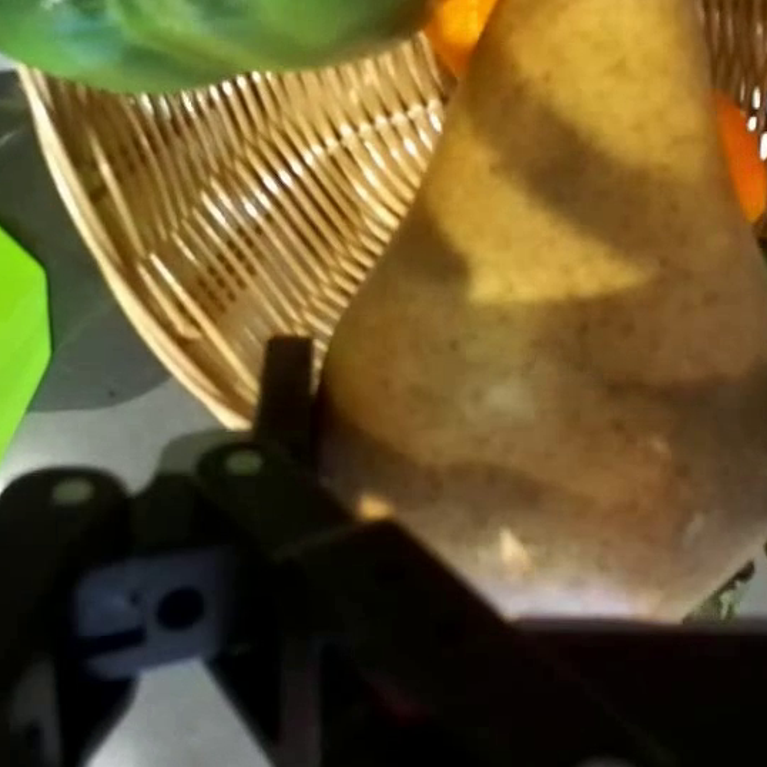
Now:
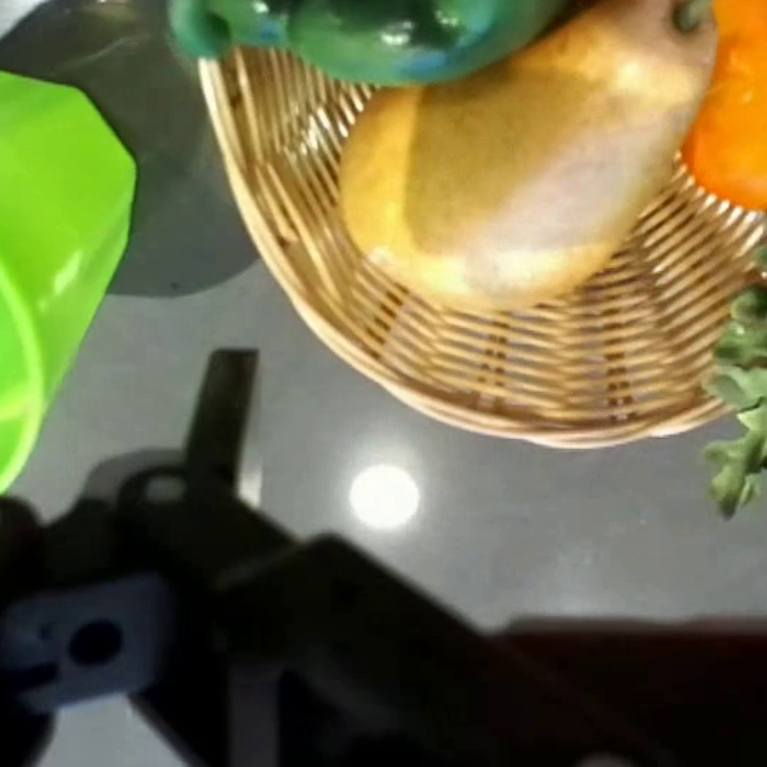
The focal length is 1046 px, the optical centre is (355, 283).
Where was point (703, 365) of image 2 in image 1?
hidden
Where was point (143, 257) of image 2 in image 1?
[70, 368]
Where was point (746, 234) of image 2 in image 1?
hidden
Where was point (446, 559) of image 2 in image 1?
hidden
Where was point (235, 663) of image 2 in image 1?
on the gripper
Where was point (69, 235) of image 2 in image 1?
out of view
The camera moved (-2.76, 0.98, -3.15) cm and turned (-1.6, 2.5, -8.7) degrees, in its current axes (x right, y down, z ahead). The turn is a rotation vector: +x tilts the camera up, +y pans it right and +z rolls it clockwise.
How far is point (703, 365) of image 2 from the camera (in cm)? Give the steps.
In image 1: hidden, so can't triangulate
Estimated depth ~ 27.0 cm
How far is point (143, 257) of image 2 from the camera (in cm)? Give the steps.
In image 1: (70, 368)
Lens distortion: small
Without the rotation = (70, 368) rotated by (1.6, -2.5, 8.7) degrees = (13, 292)
Disparity in x = 13 - 143 = -130 px
Pixels from centre = 13 - 355 = -342 px
Depth = (focal length * move right - pixels from centre * move ahead) / disparity = (1046 * (-2.76) - (-342) * (-3.15)) / (-130) = (-2886.96 - 1077.3) / (-130) = -3964.26 / (-130) = 30.5 cm
